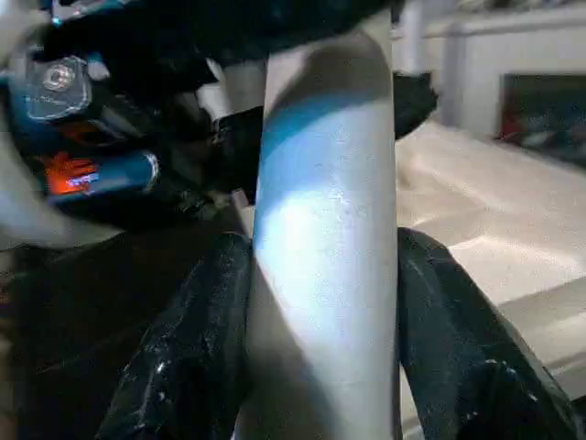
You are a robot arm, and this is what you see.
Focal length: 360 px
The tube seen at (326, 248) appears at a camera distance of 8.5 centimetres.
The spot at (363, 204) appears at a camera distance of 8.8 centimetres.
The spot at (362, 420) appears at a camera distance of 7.8 centimetres.
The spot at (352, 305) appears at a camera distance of 8.1 centimetres.
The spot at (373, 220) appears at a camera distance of 8.8 centimetres.
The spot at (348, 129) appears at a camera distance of 9.3 centimetres.
